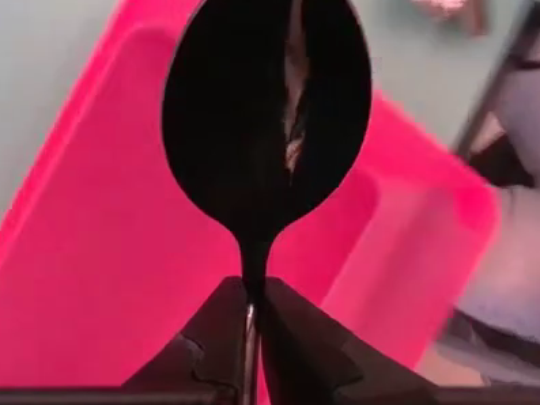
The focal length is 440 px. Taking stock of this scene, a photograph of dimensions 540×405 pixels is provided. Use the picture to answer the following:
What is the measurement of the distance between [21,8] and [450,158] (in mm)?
183

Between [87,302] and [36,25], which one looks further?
[87,302]

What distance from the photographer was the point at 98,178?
190 mm

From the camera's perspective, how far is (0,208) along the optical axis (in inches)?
6.89

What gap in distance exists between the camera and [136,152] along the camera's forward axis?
19.5 cm

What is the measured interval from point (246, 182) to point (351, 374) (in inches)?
1.86

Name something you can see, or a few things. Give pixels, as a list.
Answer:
- spoon (268, 106)

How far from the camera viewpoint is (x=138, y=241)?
0.205 metres

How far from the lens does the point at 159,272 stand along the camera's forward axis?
0.213m

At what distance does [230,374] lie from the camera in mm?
60

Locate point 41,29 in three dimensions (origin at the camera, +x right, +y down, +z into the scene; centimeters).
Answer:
(-9.2, -7.0, 16.9)

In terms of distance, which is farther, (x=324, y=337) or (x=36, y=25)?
(x=36, y=25)

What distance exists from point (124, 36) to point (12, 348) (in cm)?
15.1

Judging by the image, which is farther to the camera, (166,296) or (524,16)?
(524,16)

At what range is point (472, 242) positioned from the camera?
203 millimetres

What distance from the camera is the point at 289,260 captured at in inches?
9.56

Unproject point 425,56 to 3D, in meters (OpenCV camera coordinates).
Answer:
(0.083, -0.080, 0.256)

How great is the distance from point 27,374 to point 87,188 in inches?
3.78
